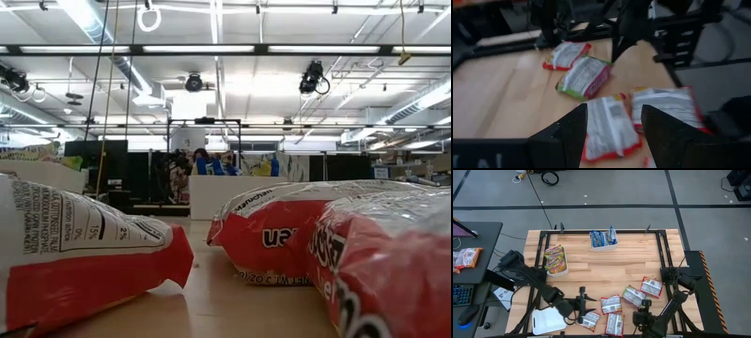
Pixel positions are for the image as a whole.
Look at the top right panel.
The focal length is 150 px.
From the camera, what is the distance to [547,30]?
0.543 metres

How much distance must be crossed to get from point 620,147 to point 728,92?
4.764 ft

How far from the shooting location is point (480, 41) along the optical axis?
702 millimetres

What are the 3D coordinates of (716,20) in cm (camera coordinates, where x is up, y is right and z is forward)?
(23.9, 42.0, 55.2)

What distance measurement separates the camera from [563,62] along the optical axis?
0.468m

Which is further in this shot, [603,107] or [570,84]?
[570,84]

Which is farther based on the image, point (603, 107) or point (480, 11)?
point (480, 11)

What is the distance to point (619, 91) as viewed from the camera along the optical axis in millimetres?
381

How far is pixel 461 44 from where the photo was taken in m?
2.724

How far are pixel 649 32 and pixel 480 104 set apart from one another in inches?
18.45

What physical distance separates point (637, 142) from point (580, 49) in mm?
354

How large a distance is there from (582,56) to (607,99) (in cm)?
23.3

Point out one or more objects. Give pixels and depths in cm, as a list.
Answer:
- red-white packet (609, 125): 27.0 cm

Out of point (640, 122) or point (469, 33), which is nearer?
point (640, 122)

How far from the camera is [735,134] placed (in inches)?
8.52

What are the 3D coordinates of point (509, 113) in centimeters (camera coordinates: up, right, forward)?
(-6.8, -23.3, 37.2)

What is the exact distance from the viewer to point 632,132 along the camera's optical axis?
27.0cm

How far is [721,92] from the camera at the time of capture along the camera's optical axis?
1277 millimetres
